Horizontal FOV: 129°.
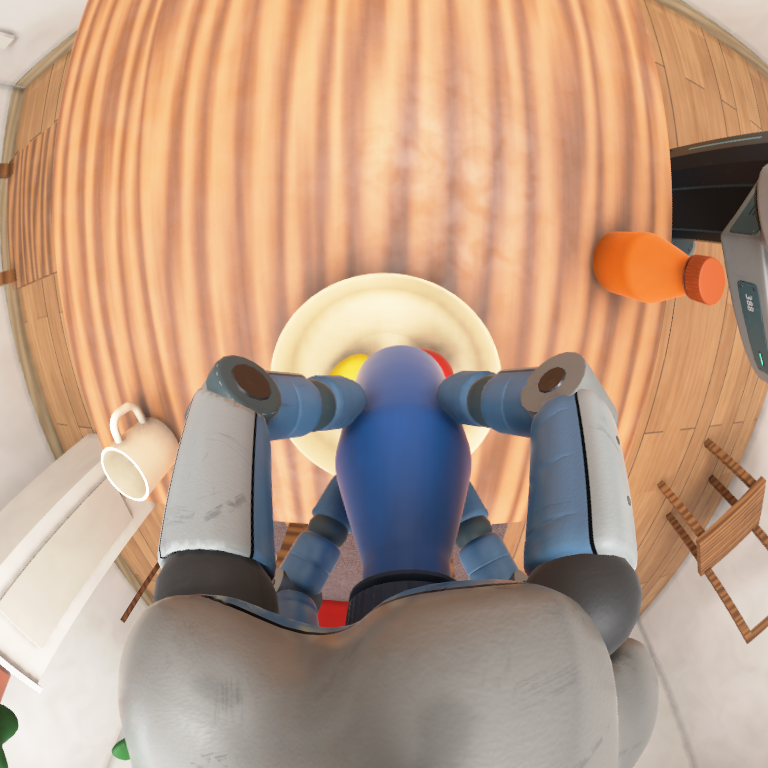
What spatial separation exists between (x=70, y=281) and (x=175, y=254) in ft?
0.670

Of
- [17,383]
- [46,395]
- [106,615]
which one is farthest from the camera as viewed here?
[106,615]

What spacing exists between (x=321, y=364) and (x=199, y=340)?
14.7cm

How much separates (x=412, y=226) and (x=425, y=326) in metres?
0.094

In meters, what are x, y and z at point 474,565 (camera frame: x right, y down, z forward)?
(0.038, 0.077, 0.126)

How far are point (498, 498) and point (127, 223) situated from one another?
1.864 feet

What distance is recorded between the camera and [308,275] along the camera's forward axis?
1.012 ft

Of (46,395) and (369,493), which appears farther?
(46,395)

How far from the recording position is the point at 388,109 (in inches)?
9.55

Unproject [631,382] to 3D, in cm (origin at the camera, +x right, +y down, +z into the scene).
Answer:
(29.8, -0.2, 33.5)

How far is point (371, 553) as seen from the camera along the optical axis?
8.8 centimetres

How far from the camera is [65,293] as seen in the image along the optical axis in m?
0.315

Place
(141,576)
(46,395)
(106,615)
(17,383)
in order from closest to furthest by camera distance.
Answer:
(17,383), (46,395), (106,615), (141,576)

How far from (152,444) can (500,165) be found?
48.6cm

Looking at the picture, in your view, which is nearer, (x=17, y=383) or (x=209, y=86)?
(x=209, y=86)

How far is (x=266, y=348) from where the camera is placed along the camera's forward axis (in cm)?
33.9

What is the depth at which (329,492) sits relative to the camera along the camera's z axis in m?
0.150

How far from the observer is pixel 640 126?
21.8 centimetres

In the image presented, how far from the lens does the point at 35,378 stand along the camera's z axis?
122.1 centimetres

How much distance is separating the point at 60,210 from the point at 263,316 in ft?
1.204

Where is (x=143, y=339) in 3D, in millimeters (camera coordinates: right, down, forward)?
(-292, -54, 339)

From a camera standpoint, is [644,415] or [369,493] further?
[644,415]

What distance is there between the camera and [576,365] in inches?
2.99
